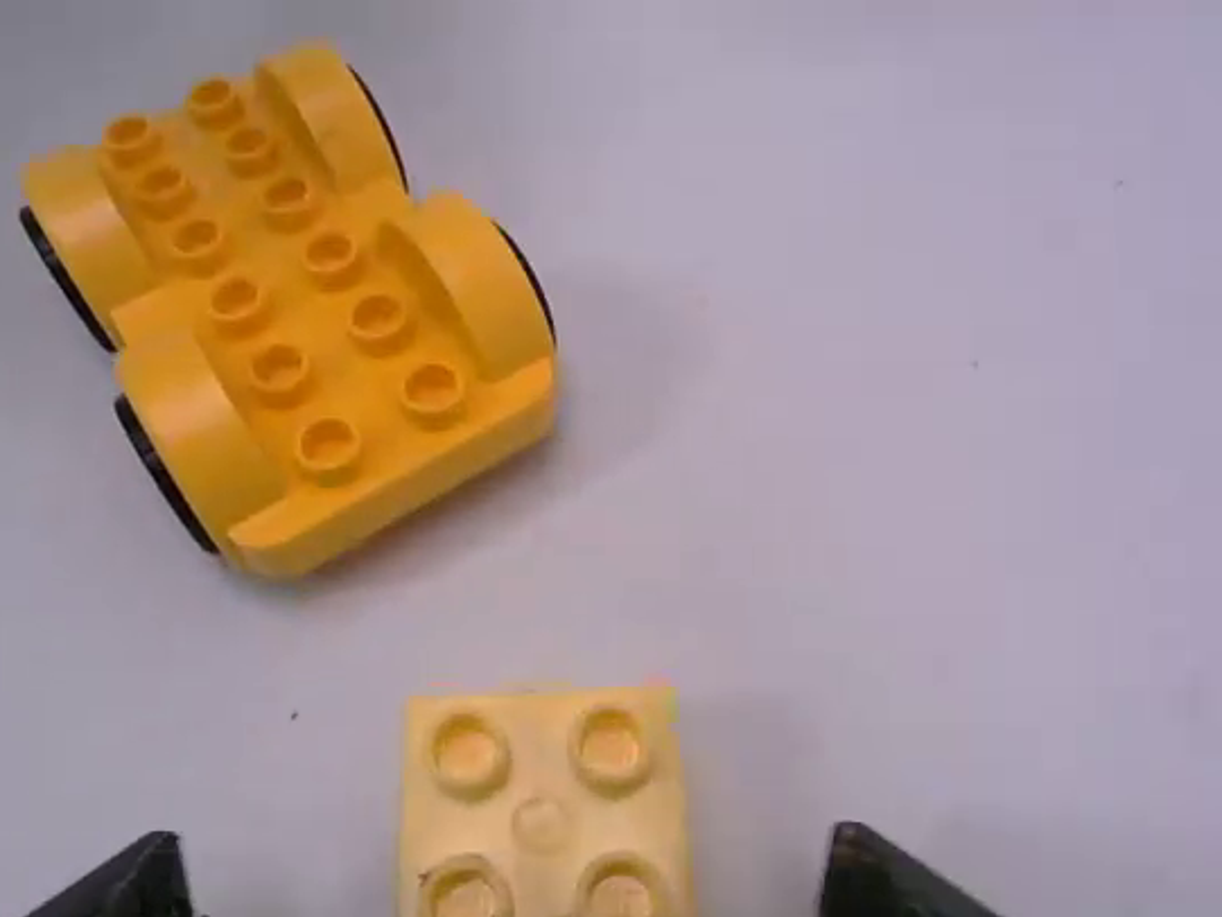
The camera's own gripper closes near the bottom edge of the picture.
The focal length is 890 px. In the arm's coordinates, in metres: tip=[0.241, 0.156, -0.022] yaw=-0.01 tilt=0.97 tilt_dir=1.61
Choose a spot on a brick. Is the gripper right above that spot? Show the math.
Brick: pixel (550, 884)
Spot straight below the gripper: (508, 877)
Gap right in the picture ≈ 0.004 m
Gap up in the picture ≈ -0.001 m
Picture right, in the arm's axes = (cos(yaw), sin(yaw)) = (cos(-0.01), sin(-0.01)) = (1.000, -0.010)
Picture up, in the arm's axes = (-sin(yaw), cos(yaw)) = (0.010, 1.000)
Move = gap right * picture right + gap up * picture up = 0.004 * (1.000, -0.010) + (-0.001) * (0.010, 1.000) = (0.004, -0.001) m
Goal = tip + move = (0.241, 0.156) + (0.004, -0.001) = (0.245, 0.155) m
Distance to move = sqrt(0.004^2 + (-0.001)^2) = 0.004 m
Lined up (within 0.02 m)? 0.004 < 0.02, so yes
